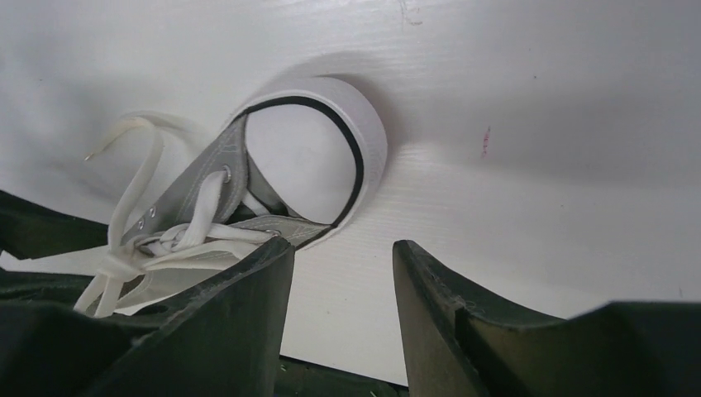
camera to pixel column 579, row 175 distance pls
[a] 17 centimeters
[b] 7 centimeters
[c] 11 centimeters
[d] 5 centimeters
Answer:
a
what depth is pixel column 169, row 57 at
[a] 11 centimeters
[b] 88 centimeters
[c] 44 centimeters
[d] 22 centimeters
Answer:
d
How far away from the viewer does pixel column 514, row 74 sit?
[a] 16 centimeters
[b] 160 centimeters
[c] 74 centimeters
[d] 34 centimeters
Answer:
a
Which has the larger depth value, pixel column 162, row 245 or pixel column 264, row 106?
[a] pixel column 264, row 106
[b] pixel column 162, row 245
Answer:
b
